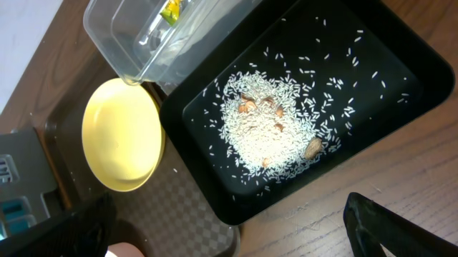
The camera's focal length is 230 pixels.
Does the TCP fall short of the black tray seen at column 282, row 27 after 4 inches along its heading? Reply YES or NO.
YES
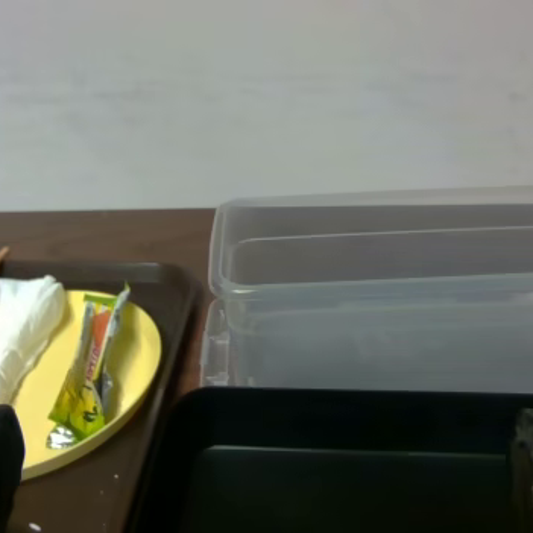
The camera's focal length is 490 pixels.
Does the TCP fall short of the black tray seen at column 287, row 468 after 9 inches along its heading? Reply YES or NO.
NO
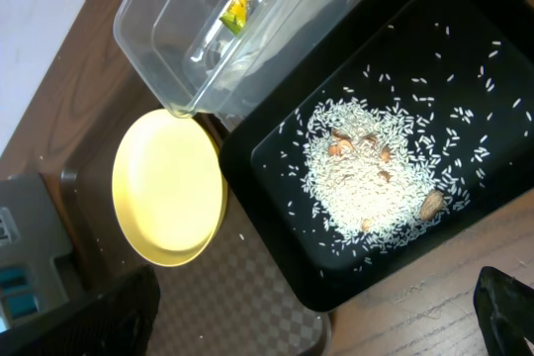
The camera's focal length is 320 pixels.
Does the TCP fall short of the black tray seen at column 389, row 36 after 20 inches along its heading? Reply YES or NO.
NO
